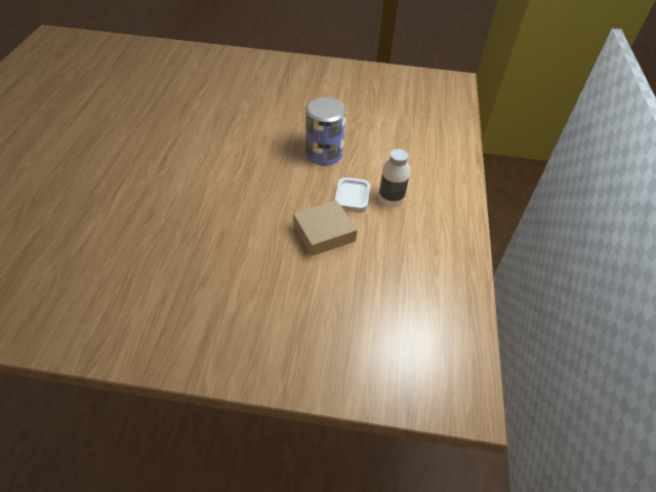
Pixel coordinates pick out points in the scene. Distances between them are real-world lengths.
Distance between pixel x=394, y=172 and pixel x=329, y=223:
14.2 centimetres
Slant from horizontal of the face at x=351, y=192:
0 degrees
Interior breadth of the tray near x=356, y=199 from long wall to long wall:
4.8 centimetres
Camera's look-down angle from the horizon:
49 degrees
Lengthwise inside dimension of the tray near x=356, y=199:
6.3 centimetres
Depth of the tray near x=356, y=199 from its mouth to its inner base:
0.8 centimetres
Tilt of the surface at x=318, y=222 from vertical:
90 degrees
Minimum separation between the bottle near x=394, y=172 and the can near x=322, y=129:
11.0 centimetres
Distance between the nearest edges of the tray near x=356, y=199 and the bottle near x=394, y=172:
1.7 centimetres
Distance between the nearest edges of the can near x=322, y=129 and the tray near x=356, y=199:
5.2 centimetres
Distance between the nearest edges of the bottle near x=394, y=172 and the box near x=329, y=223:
8.5 centimetres
